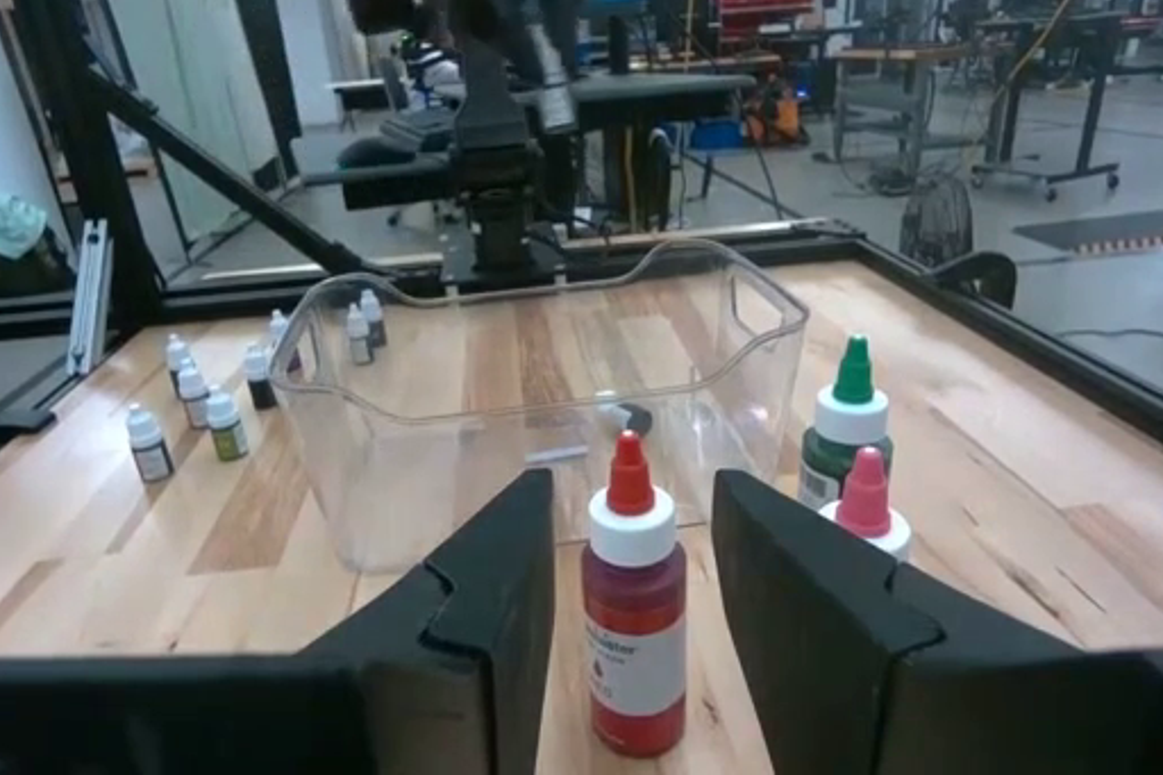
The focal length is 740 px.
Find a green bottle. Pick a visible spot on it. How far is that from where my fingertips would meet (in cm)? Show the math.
Where the fingertips would meet: at (634, 494), depth ≈ 10.9 cm
Green bottle: at (850, 407), depth ≈ 28.6 cm
Ahead = object depth − fingertip depth = 28.6 − 10.9 = 17.7 cm
Right of the fingertips ≈ 10.2 cm
Down from the fingertips ≈ -0.3 cm
Total distance = √(ahead² + right² + down²) = √(17.7² + 10.2² + (-0.3)²) = 20.4 cm
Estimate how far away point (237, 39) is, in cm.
408.1
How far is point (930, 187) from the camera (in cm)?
281.7
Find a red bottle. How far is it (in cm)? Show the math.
Pixel: (634, 560)
Edges: (584, 594), (684, 594)
Size in pixels = 684 − 584 = 100 px
Physical size ≈ 3.2 cm
Depth = focal length × physical size ÷ size in pixels = 740 × 3.2 ÷ 100 = 23.7 cm
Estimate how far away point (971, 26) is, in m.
3.05
